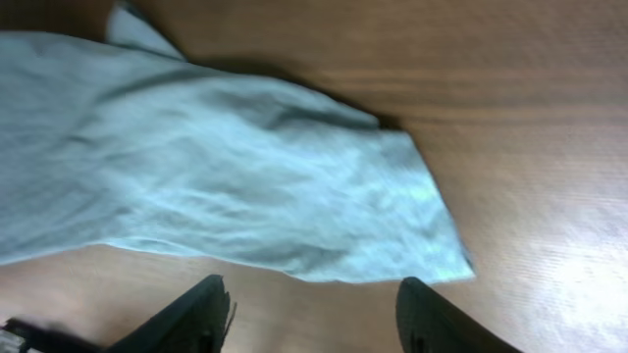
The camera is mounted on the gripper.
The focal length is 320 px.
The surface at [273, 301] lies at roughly 27 cm from the camera.
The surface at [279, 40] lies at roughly 19 cm from the camera.
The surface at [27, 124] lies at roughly 26 cm from the camera.
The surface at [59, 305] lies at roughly 44 cm from the camera.
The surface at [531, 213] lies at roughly 17 cm from the camera.
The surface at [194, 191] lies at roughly 25 cm from the camera.
